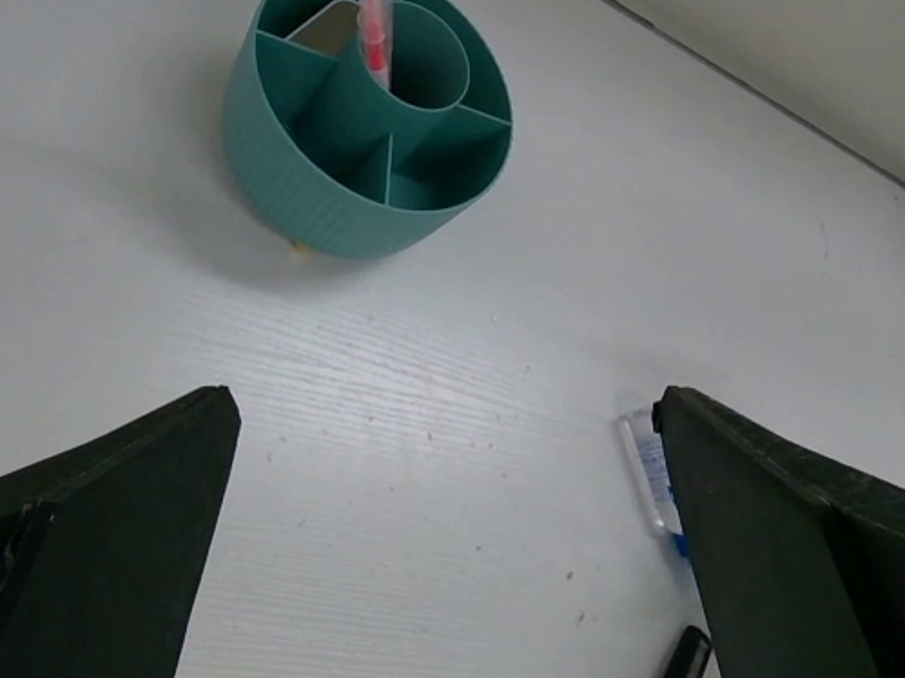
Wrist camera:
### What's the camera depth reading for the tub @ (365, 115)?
The camera is 35.5 cm from the tub.

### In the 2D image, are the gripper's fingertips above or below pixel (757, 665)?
In the 2D image, the gripper's fingertips are above pixel (757, 665).

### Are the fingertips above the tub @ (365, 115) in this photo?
No.

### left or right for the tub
Left, as far as I can tell.

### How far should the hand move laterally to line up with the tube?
Maybe 13.0 cm right.

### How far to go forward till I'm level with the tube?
About 15.4 cm.

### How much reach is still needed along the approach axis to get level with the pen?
Estimated 22.4 cm.

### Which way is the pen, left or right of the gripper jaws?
Easy: left.

